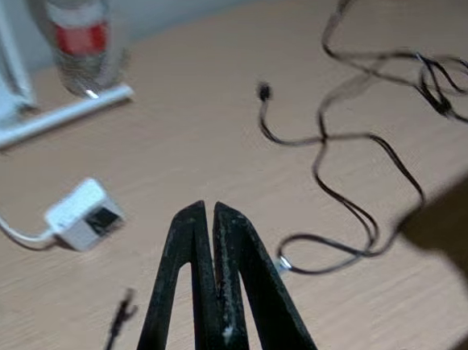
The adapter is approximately 0.063 m in width.
